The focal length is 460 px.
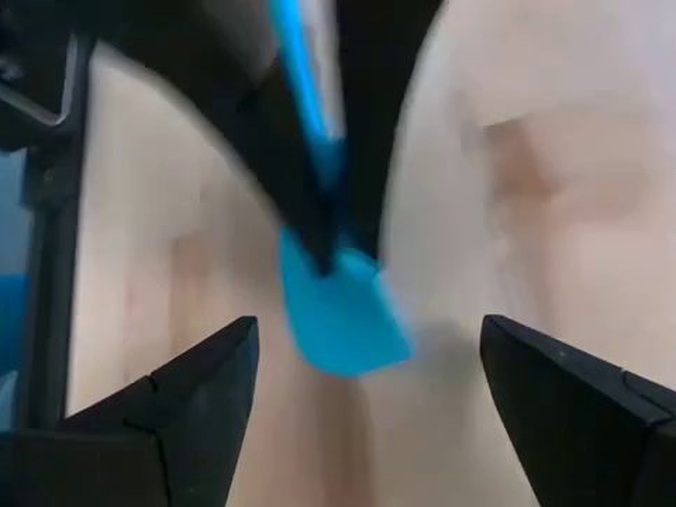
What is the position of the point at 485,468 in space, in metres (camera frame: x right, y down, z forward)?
(0.036, 0.052, 0.110)

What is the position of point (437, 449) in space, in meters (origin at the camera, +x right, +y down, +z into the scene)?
(0.025, 0.049, 0.114)

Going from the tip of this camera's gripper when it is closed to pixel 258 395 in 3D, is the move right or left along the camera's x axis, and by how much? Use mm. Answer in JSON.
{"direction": "left", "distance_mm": 32}

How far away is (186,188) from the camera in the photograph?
156 mm

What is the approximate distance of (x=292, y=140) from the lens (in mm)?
86

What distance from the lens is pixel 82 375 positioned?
14.7 centimetres

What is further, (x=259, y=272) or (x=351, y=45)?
(x=259, y=272)

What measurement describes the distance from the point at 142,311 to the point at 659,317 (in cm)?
14.6

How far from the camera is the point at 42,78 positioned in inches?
6.31

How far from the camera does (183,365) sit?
0.077 metres

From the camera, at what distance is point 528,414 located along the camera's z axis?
0.085 metres

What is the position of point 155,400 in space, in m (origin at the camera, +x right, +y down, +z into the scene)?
(-0.026, 0.021, 0.064)

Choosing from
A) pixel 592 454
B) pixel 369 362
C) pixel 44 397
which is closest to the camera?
pixel 592 454

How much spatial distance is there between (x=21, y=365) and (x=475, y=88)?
17.5 centimetres

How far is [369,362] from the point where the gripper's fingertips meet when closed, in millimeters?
16

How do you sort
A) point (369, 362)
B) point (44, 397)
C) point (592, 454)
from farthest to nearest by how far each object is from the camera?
1. point (44, 397)
2. point (369, 362)
3. point (592, 454)

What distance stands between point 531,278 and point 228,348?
0.079 metres

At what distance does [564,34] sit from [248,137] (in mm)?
106

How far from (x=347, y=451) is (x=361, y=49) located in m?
0.096

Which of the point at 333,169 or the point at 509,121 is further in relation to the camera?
the point at 509,121

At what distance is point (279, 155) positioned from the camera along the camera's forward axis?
8.7cm

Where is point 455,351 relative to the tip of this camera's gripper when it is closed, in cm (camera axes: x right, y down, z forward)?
(2.1, 0.7, 1.0)

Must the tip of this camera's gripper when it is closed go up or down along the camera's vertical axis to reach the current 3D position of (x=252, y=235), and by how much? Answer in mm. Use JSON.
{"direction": "up", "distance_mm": 24}

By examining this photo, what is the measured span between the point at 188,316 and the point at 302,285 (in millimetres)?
44

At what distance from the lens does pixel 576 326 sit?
11.3 cm

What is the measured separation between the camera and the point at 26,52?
155mm

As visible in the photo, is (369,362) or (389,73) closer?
(389,73)
